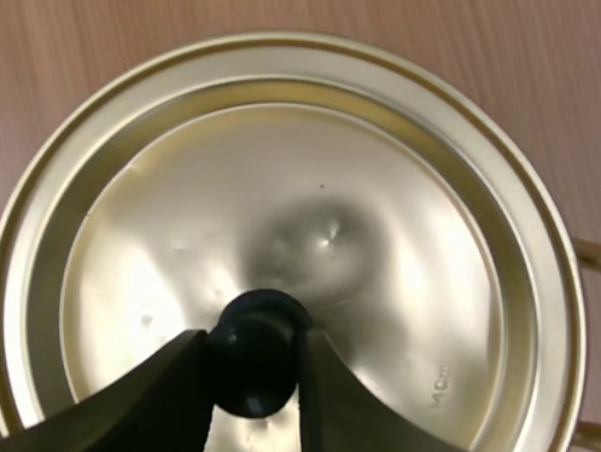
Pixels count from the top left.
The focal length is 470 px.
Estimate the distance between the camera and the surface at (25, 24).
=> Approximately 22.7 cm
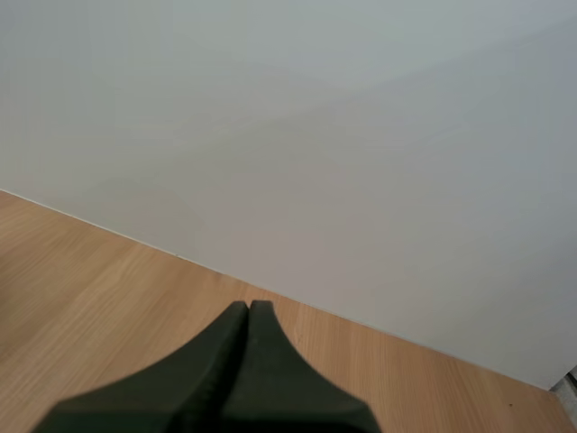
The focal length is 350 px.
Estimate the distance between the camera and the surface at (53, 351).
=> Approximately 35.9 cm
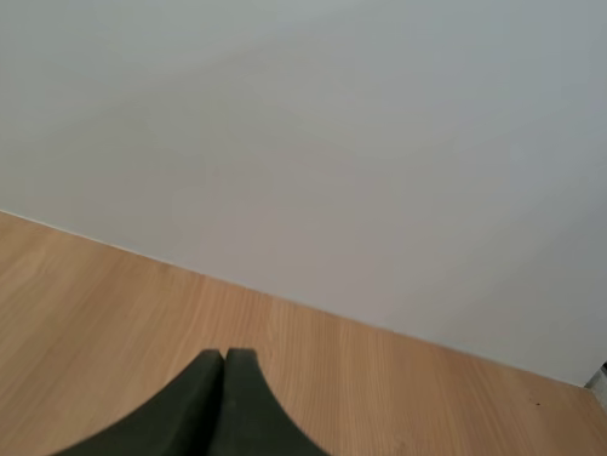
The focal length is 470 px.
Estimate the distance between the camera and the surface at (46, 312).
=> Approximately 42.4 cm
